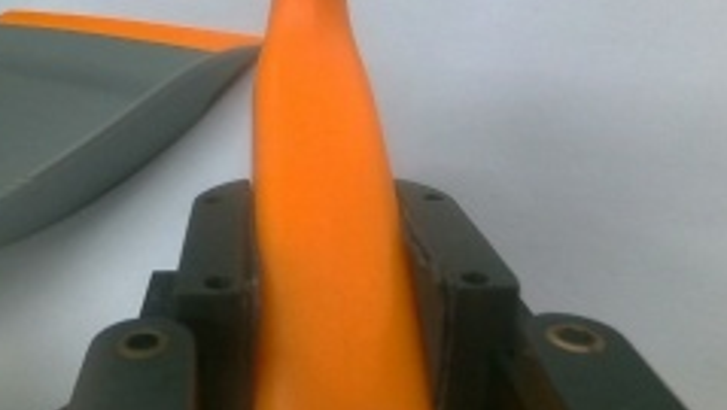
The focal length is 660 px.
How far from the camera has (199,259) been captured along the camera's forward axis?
0.263 ft

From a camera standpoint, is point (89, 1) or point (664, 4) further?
point (89, 1)

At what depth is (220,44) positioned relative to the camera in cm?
24.0

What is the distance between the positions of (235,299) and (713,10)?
0.551 feet

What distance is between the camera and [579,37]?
7.72 inches

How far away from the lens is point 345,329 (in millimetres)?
80

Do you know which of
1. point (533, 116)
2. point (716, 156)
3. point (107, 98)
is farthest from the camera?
point (107, 98)

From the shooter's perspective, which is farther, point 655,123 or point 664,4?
point 664,4

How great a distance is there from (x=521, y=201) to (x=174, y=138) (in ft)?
0.371

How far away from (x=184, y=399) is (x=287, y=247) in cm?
3.0

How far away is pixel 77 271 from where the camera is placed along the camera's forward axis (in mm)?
189

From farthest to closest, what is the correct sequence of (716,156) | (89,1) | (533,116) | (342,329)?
1. (89,1)
2. (533,116)
3. (716,156)
4. (342,329)

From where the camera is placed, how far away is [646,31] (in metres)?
0.191

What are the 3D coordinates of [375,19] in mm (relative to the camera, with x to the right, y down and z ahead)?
(3, -64, 229)

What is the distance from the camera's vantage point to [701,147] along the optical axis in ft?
0.533

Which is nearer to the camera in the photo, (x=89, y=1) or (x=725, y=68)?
(x=725, y=68)

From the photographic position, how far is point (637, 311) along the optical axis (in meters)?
0.142

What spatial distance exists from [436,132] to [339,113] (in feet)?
0.328

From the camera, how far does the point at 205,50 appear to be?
0.237 m

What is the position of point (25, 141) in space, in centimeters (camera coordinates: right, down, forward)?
(-13.2, -2.5, 24.1)

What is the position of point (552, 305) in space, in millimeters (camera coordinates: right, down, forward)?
(39, 21, 147)

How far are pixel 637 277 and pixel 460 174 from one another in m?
0.049

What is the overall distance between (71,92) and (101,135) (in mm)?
79
